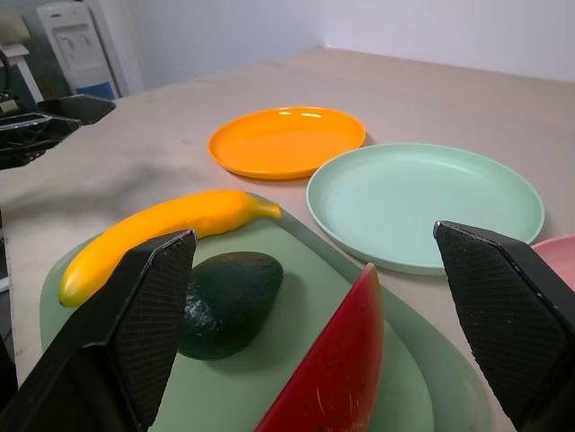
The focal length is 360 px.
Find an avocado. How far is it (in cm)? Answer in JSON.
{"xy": [234, 287], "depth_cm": 20.7}
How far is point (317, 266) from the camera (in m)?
0.274
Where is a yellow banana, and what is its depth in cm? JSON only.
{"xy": [210, 211], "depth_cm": 29.8}
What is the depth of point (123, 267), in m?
0.071
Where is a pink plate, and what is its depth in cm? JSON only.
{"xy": [555, 251], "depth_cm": 24.5}
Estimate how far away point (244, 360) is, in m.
0.217
